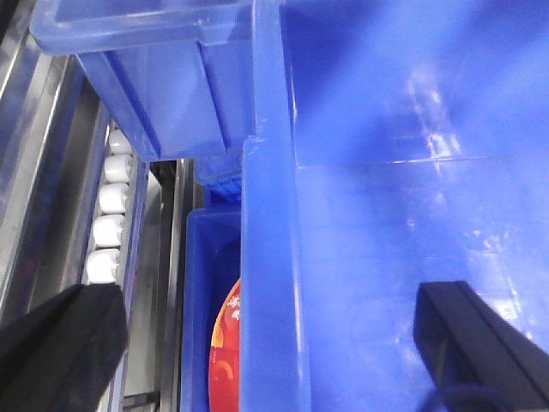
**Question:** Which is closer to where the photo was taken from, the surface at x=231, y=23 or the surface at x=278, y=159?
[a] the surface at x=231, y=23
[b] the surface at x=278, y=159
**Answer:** [b]

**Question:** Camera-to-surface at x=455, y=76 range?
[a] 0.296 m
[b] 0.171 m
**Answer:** [a]

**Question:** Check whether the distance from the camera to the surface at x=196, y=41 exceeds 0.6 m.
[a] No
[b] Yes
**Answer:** [a]

